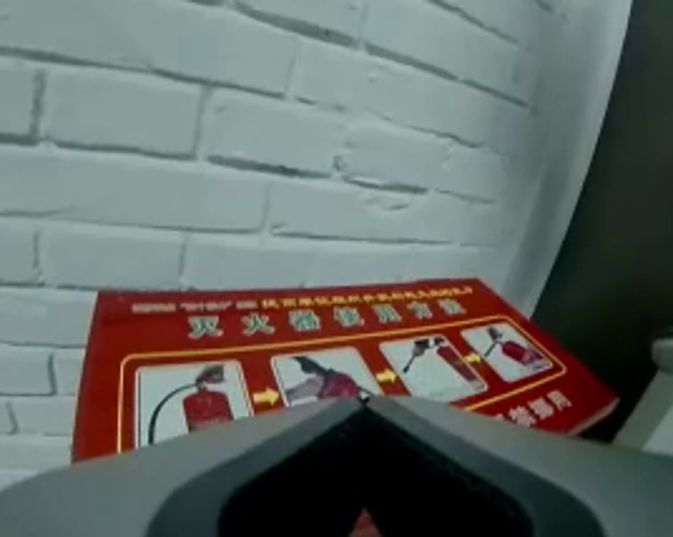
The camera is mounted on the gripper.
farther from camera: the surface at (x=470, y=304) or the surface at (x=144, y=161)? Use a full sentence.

Between the surface at (x=470, y=304) and the surface at (x=144, y=161), the object deeper in the scene is the surface at (x=470, y=304).

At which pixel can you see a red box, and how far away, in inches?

(x=300, y=357), 9.6 inches

